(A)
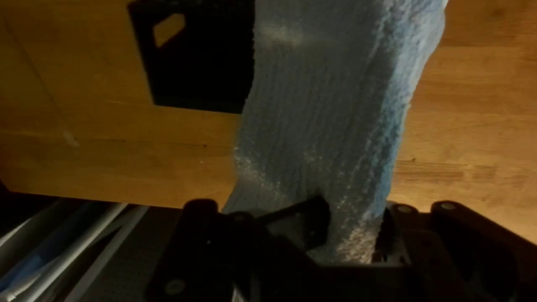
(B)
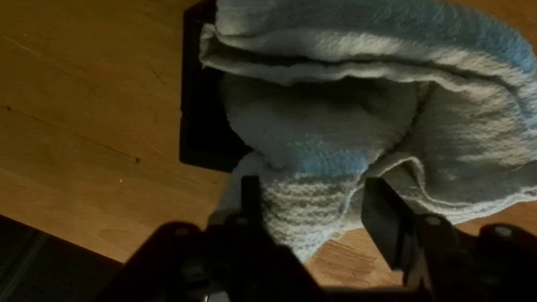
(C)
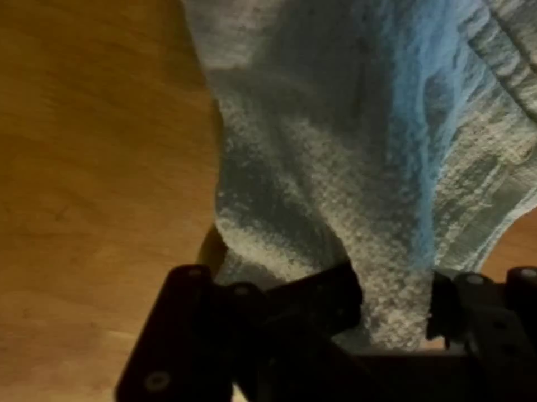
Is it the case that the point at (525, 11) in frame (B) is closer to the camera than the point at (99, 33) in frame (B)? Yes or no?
Yes.

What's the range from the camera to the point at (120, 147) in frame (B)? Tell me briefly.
Looks like 37.4cm.

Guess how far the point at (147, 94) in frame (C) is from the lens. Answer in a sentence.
I'd estimate 15.4cm.

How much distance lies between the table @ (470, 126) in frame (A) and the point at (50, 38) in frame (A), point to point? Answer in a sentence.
I'd say 53.5cm.

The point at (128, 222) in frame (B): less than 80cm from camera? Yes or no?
Yes.

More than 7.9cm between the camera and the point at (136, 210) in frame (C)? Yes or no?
Yes.

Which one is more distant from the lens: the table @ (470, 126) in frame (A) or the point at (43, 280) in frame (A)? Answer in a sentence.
The farther one is the point at (43, 280) in frame (A).

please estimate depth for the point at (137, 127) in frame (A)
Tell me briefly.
46.5cm.

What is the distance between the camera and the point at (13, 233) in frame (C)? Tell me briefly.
Approximately 19.3cm.

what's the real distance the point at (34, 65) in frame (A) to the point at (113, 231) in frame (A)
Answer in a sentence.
The distance is about 84.3cm.

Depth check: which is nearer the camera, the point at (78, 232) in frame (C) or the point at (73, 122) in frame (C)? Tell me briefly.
Looks like the point at (73, 122) in frame (C).

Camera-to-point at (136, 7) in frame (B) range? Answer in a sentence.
I'd say 30.5cm.

